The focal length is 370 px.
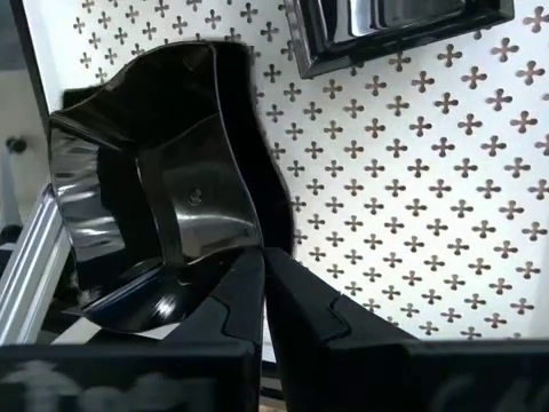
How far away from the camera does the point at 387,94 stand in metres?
0.144

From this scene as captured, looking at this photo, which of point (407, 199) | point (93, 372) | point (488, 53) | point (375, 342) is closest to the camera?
point (93, 372)

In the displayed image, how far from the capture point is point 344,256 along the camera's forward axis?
0.561 feet

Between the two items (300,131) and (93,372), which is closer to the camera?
(93,372)

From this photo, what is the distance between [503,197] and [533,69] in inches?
1.74

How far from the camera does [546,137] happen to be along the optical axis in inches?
5.32

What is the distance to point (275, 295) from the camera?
89mm

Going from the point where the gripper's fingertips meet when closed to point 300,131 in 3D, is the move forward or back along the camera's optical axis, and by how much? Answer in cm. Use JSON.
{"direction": "forward", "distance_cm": 4.9}

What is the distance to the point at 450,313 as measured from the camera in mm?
164

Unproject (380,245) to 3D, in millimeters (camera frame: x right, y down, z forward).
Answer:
(45, 17, 164)

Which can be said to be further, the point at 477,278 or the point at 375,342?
the point at 477,278

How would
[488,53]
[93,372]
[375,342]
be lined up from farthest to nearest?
[488,53], [375,342], [93,372]

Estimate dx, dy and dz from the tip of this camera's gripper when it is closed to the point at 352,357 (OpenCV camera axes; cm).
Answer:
(1.2, 0.4, -5.5)

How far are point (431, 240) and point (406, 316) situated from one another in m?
0.037

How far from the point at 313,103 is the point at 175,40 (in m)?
0.068

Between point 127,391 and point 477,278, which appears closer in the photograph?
point 127,391

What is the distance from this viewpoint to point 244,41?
0.152 metres

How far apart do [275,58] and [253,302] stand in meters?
0.111

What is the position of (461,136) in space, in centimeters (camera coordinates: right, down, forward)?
(6.8, -2.5, 14.2)

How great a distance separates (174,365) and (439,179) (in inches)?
5.46

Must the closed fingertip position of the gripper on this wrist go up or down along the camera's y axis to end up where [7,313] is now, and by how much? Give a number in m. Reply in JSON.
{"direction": "down", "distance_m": 0.034}

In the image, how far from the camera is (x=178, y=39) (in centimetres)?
16.0

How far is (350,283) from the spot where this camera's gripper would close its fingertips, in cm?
7.5

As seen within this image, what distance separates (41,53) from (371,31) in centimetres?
15.8

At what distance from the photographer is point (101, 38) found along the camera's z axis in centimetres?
17.0

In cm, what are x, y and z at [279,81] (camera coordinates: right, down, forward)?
(0.2, -5.1, 15.4)

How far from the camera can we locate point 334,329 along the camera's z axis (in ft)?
0.212
